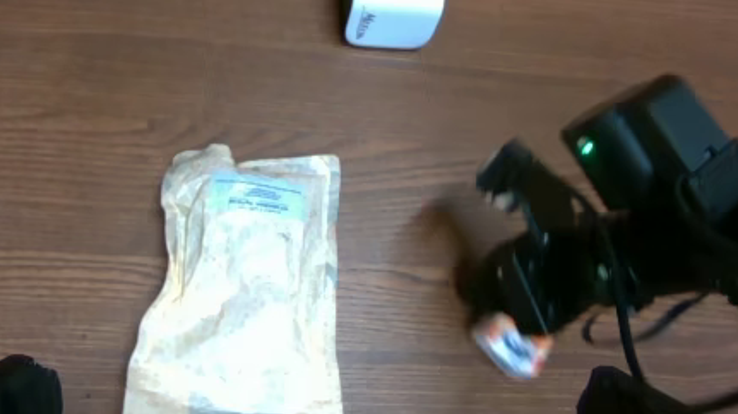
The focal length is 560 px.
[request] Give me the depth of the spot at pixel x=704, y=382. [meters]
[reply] 0.533 meters
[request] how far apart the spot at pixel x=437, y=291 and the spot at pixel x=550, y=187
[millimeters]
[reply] 137 millimeters
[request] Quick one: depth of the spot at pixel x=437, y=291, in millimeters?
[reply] 487 millimeters
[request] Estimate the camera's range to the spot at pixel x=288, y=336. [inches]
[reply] 16.2 inches
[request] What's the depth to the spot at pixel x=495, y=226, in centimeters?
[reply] 52.7 centimeters
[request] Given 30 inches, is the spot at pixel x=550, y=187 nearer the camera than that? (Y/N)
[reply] Y
